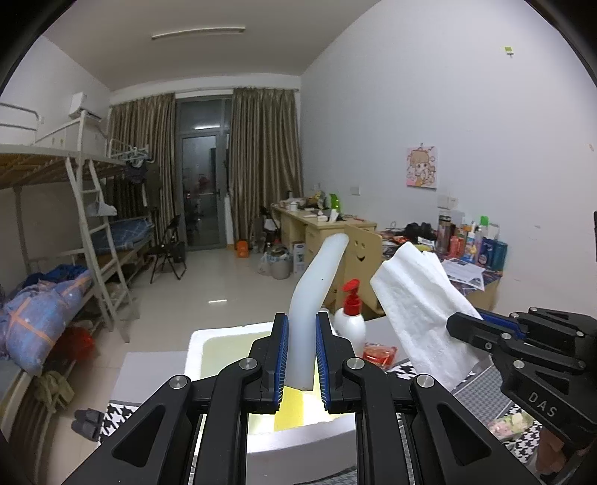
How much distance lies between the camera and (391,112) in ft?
4.965

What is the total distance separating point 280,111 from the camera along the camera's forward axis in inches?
127.73

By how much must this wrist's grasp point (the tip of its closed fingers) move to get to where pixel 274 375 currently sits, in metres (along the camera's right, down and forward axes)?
(-0.009, 0.007, -0.055)

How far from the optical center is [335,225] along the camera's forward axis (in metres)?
1.824

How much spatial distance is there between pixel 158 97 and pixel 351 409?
4.260m

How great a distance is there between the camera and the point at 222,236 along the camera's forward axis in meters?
3.744

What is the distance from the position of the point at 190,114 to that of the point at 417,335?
4172 mm

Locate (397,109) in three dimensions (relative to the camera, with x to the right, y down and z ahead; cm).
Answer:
(78.2, -121.0, 144.1)

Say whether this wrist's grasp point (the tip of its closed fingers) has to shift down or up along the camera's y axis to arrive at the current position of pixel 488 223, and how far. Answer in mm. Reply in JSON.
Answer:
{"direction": "up", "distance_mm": 237}

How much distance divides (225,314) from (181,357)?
5.106ft

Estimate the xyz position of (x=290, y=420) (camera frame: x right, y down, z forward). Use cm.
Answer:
(-1.2, 19.5, 23.0)

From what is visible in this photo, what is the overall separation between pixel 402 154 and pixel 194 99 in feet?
11.085

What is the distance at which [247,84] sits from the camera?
9.568ft

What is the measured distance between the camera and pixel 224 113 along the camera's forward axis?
3.121 meters

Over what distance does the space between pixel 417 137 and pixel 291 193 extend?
2.353m

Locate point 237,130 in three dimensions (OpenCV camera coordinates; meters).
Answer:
(-0.997, -2.044, 3.140)

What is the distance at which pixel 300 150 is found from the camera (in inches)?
140.57

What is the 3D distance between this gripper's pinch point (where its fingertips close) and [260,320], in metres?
1.792

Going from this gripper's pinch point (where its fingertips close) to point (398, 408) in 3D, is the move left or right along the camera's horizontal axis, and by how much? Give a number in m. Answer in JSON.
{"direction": "right", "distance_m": 0.034}

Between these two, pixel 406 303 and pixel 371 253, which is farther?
pixel 371 253

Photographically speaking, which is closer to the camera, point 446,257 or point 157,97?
point 446,257

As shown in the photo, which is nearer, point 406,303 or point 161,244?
point 406,303

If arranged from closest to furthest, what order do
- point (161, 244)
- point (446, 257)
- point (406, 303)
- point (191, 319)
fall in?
point (406, 303)
point (446, 257)
point (191, 319)
point (161, 244)

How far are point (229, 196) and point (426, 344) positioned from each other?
3.704 metres

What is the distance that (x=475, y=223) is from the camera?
39.45 inches

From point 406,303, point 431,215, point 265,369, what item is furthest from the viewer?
point 431,215

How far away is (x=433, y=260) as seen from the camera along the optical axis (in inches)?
6.47
